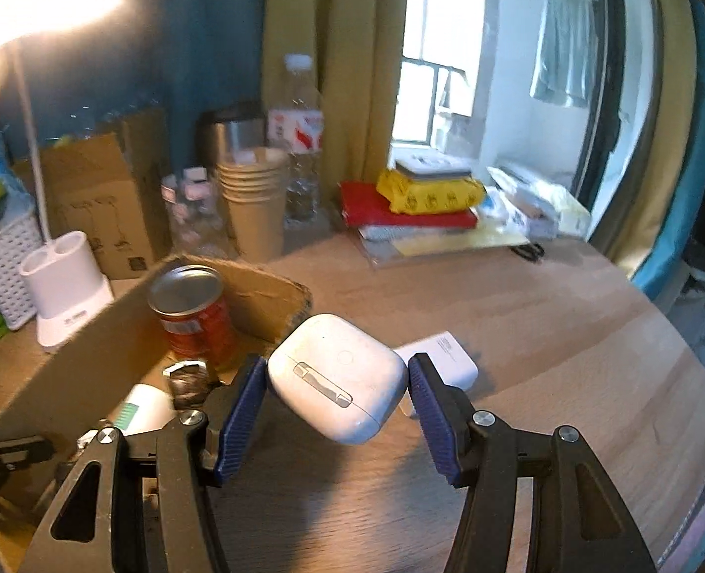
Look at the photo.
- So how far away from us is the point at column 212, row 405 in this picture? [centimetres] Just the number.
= 8.2
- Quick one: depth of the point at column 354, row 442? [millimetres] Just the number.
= 101
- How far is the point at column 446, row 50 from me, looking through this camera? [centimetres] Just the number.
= 161.1
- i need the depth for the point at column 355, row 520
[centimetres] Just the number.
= 13.9
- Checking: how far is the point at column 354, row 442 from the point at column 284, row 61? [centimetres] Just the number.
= 37.7
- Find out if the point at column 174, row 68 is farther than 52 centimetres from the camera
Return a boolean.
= False
